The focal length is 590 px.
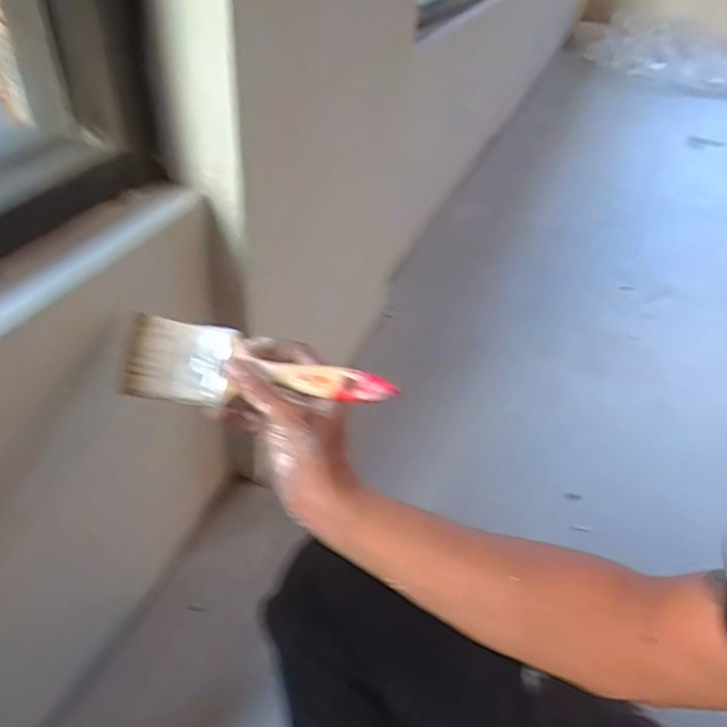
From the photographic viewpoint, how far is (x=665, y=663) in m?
0.375

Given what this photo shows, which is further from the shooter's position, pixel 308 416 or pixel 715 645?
pixel 308 416

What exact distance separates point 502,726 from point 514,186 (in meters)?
1.278

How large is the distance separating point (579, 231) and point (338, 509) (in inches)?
47.44

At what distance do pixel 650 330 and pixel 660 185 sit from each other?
726 millimetres

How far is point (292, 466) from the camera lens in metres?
0.435

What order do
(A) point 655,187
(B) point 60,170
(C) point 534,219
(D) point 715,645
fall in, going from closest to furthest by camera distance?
(D) point 715,645 < (B) point 60,170 < (C) point 534,219 < (A) point 655,187

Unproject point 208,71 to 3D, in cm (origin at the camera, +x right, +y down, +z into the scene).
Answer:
(-12.1, -22.9, 46.6)

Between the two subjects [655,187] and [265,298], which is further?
[655,187]

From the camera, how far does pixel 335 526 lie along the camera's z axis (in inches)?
17.26

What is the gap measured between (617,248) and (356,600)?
1.197m

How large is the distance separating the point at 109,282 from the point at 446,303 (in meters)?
0.732

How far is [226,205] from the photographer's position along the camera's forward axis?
0.531m

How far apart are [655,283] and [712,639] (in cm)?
111.7

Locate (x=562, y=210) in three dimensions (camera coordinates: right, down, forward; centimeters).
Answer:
(50.9, -39.2, 149.9)

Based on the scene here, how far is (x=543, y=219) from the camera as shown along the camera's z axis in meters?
1.424

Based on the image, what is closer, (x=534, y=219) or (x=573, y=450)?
(x=573, y=450)

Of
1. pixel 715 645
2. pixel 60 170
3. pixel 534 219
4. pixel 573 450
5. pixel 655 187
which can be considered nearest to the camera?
pixel 715 645

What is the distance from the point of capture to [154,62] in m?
0.481

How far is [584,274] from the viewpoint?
1293 millimetres

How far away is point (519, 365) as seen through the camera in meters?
1.093

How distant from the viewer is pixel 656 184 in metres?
1.654

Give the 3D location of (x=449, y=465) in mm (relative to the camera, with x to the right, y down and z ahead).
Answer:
(164, 196, 1126)
